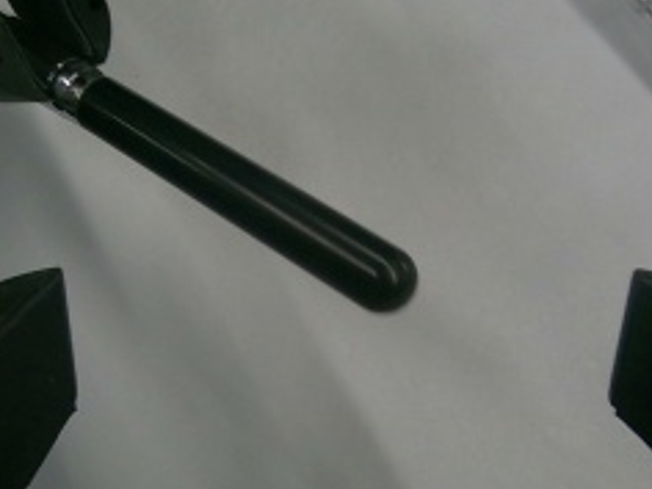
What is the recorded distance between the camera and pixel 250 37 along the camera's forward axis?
0.220 m

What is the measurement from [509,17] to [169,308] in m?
0.170

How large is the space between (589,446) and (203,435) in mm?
112

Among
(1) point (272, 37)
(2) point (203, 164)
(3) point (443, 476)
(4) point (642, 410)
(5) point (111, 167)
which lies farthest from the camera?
(1) point (272, 37)

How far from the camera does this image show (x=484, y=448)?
173mm

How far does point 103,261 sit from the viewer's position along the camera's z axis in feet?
0.589

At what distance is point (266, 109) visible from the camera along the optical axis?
209 mm

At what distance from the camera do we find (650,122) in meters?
0.227

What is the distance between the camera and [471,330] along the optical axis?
18.7cm

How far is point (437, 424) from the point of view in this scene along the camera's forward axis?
0.571 ft

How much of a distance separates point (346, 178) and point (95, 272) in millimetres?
86

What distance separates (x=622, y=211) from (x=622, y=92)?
5.0 centimetres

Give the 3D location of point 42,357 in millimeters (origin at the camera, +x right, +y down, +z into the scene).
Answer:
(-39, 16, 80)

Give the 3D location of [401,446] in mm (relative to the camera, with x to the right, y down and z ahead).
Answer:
(21, 57, 170)

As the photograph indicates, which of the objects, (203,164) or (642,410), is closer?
(642,410)

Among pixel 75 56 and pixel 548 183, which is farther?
pixel 548 183

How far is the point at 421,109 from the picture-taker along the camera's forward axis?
217 mm

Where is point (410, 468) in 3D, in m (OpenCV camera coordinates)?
(0.023, 0.063, 0.168)

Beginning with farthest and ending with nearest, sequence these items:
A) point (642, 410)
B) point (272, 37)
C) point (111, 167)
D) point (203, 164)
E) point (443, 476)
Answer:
1. point (272, 37)
2. point (111, 167)
3. point (443, 476)
4. point (203, 164)
5. point (642, 410)

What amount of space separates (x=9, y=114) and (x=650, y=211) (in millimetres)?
219

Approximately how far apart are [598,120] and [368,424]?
0.456 feet

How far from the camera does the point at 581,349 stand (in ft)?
0.620

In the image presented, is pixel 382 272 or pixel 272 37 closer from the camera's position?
pixel 382 272
